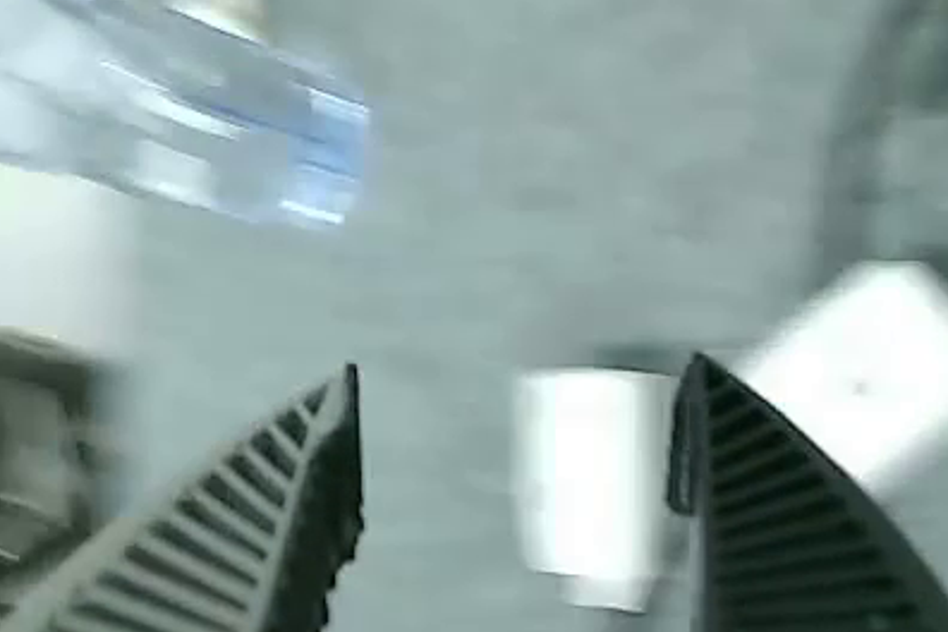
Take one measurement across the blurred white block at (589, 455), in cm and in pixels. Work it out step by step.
Actual size ≈ 6.3 cm
Edge pixels: (581, 606), (595, 367)
Size in the image = √((595 - 581)² + (606 - 367)²) = 239 px
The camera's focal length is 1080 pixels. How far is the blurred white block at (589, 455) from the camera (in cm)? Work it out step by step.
Distance from the camera = focal length × actual size / size in the image = 1080 × 6.3 / 239 = 28.5 cm
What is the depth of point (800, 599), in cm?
8.8
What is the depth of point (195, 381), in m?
0.444
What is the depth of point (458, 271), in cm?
32.8
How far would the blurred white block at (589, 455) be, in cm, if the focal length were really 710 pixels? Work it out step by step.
Distance from the camera = focal length × actual size / size in the image = 710 × 6.3 / 239 = 18.7 cm
